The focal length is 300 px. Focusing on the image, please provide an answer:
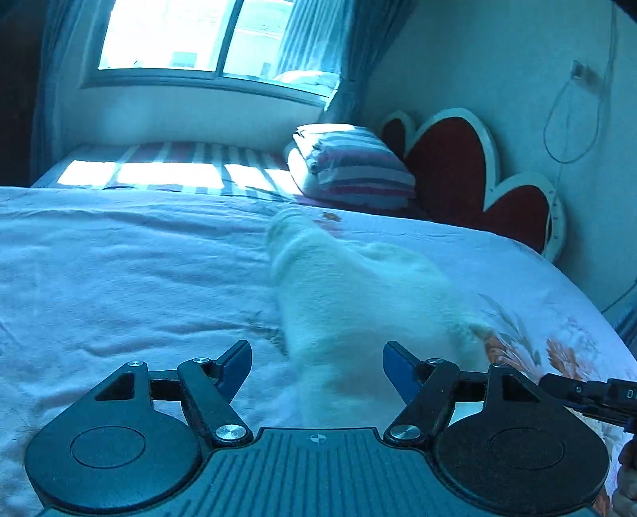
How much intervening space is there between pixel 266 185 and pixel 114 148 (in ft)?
3.280

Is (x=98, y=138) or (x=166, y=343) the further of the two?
(x=98, y=138)

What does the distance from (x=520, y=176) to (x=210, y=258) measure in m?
1.191

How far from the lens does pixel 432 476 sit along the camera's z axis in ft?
0.158

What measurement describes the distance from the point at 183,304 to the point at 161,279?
41mm

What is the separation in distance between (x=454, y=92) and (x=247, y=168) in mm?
1192

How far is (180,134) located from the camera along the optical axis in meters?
1.506

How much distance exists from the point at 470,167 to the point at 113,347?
4.695ft

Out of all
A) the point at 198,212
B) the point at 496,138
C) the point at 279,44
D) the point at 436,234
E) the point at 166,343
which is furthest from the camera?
the point at 279,44

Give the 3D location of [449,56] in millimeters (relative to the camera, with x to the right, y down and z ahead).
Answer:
(740, -1258, 1241)

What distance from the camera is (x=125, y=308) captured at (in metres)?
0.203

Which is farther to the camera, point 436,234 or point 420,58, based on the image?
point 420,58

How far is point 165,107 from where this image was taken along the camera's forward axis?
136.9 centimetres

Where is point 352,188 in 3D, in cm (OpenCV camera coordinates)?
(14.2, -38.0, 125.0)

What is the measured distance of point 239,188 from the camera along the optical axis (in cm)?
118.1

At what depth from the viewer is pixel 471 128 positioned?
3.753ft

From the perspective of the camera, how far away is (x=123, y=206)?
1.074 feet

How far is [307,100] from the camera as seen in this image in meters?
1.647

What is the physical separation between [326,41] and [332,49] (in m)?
0.110

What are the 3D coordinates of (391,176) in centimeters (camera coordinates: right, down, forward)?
(32.1, -45.0, 126.8)

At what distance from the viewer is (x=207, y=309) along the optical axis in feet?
0.764

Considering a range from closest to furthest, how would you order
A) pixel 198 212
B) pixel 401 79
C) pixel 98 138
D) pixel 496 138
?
1. pixel 198 212
2. pixel 496 138
3. pixel 98 138
4. pixel 401 79

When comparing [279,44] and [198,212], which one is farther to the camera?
[279,44]
